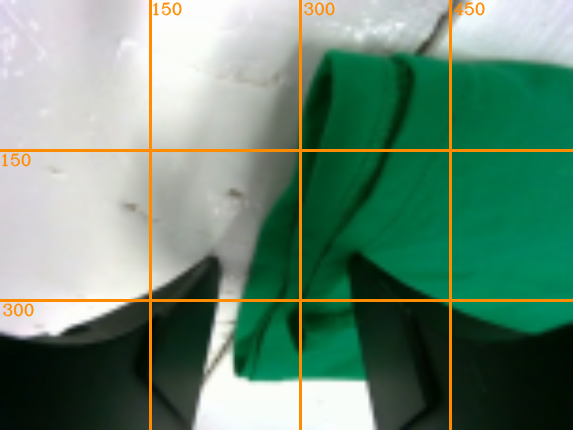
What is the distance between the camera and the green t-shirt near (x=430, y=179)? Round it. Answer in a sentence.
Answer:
I'd estimate 11 cm.
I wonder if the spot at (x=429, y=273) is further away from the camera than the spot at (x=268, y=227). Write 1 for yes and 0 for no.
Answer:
1
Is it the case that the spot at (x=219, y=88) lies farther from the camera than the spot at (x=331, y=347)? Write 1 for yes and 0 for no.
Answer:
0
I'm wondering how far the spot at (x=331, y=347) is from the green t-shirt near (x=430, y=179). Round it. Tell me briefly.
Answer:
roughly 11 cm
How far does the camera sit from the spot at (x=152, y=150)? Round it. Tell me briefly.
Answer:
11 cm, roughly.
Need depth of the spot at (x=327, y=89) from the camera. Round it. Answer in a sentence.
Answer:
I'd say 9 cm.
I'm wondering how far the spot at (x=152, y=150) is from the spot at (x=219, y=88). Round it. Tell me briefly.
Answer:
Looks like 3 cm.
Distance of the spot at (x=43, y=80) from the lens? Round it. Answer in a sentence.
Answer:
The depth is 9 cm.
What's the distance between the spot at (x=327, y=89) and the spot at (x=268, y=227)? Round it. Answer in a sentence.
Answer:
My estimate is 6 cm.
